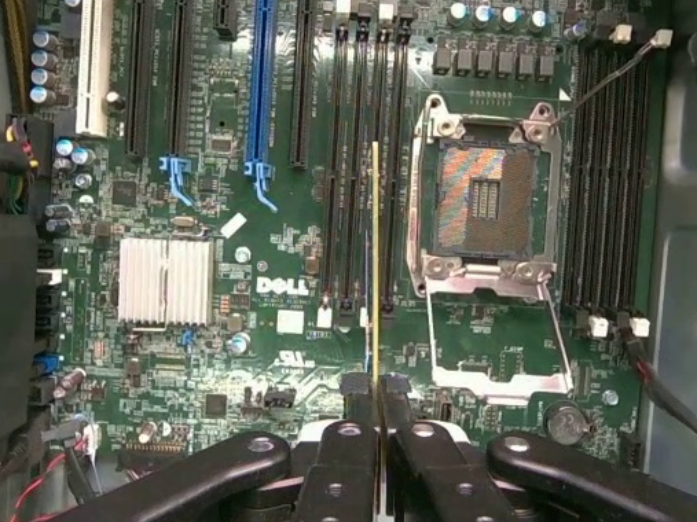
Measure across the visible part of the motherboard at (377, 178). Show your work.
Actual size: about 30.9 cm
Opposite edges: (54, 181), (655, 177)
Size in the image = sqrt((655 - 54)^2 + (181 - 177)^2) = 601 px
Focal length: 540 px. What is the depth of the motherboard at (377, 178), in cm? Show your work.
Depth = focal length * actual size / size in the image = 540 * 30.9 / 601 = 27.8 cm
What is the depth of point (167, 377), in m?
0.277
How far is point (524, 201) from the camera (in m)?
0.277
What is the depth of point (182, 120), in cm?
27.1
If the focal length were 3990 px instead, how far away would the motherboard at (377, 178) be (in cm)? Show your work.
Depth = focal length * actual size / size in the image = 3990 * 30.9 / 601 = 205.1 cm
